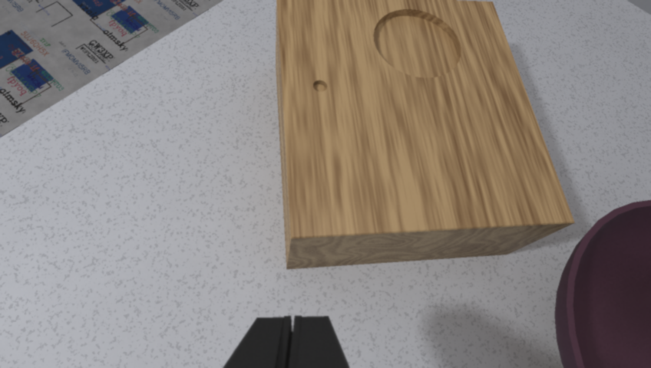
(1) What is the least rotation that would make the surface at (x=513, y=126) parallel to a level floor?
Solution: 0°
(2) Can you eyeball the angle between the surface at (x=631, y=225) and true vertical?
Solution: 26°
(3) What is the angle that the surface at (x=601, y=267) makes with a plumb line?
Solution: 49°
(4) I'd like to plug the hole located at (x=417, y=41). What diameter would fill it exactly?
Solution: 5cm
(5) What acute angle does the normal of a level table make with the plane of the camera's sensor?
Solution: 64°
